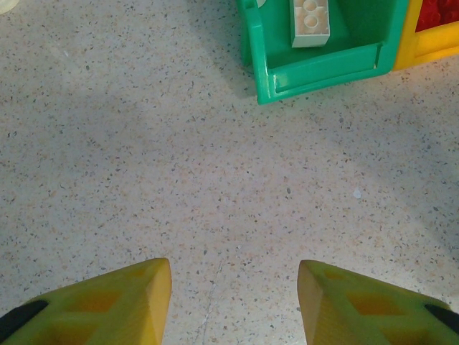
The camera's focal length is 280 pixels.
How far do the arm's fingertips sit from the white brick at [310, 21] in meters?
0.247 m

